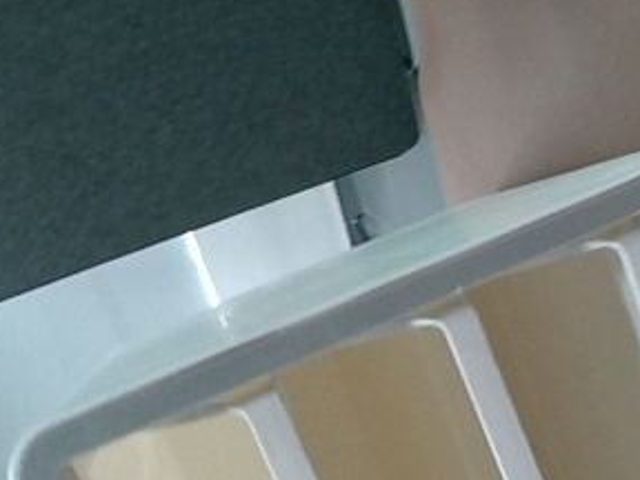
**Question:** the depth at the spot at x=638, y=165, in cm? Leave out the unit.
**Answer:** 30.2

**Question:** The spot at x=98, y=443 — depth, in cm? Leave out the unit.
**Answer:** 24.2

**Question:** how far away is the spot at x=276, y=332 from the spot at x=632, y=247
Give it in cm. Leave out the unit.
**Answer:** 12.3

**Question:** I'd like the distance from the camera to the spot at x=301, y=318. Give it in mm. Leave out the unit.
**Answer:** 253

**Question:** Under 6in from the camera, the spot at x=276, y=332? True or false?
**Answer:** False

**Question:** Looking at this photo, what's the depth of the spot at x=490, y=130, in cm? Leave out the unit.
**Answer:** 59.9

